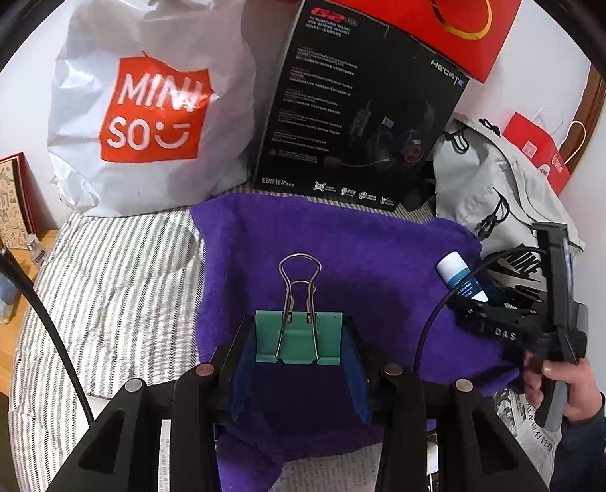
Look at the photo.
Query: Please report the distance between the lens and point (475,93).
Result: 0.289 metres.
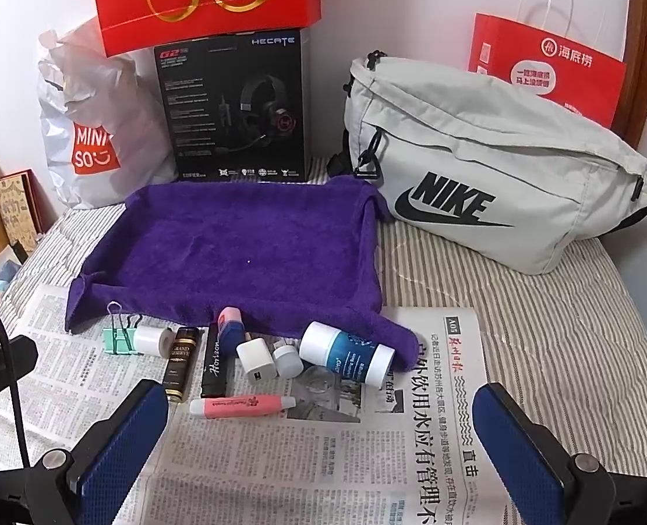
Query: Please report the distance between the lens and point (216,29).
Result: 0.374 metres.
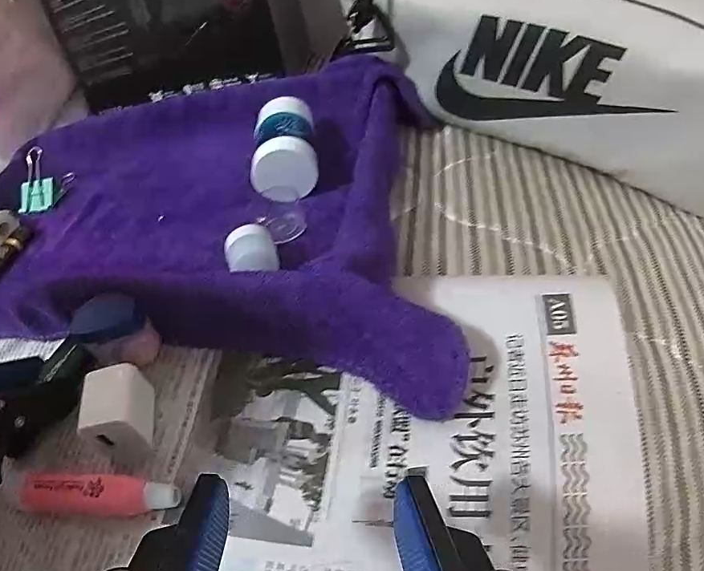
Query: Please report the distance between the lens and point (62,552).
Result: 0.151 metres.
